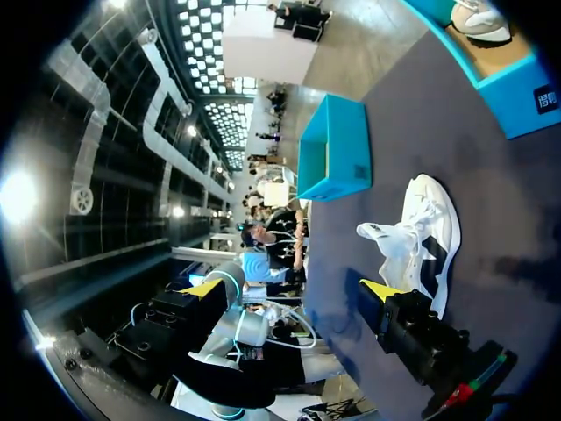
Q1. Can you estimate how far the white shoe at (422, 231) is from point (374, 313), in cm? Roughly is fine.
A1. I get 22 cm.

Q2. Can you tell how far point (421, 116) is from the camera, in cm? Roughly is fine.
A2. Somewhere near 29 cm.

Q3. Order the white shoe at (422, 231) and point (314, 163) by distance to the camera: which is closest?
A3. The white shoe at (422, 231) is the nearer one.

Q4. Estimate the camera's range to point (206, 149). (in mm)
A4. Somewhere near 7009 mm.

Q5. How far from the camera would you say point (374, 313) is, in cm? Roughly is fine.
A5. Around 8 cm.

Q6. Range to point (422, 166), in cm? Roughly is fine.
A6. Approximately 31 cm.

